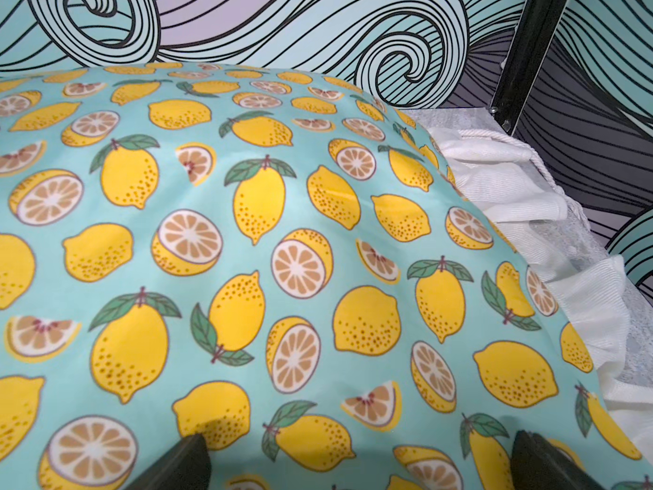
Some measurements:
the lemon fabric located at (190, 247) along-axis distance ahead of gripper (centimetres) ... 4
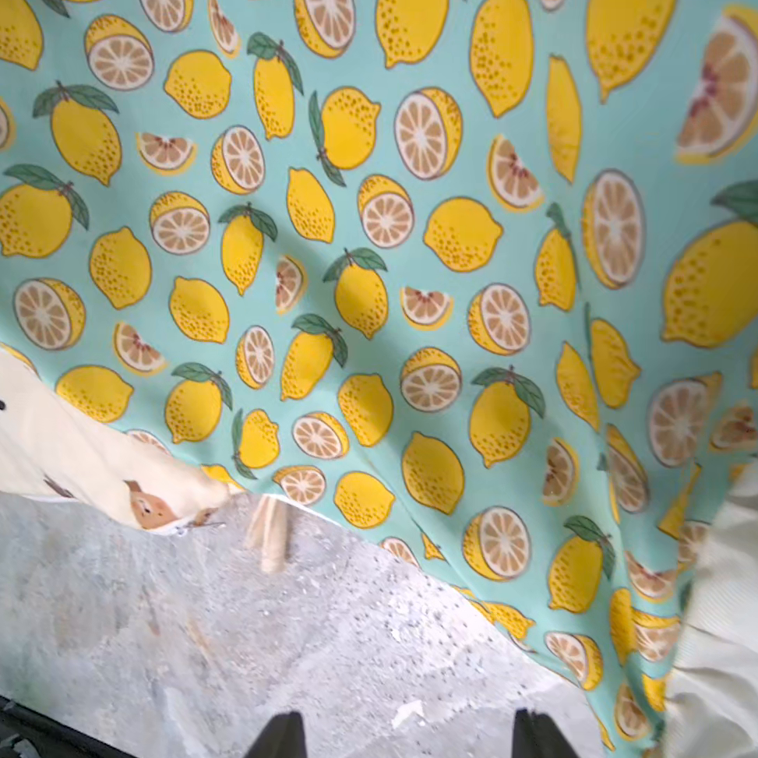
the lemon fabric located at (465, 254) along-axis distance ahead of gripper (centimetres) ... 11
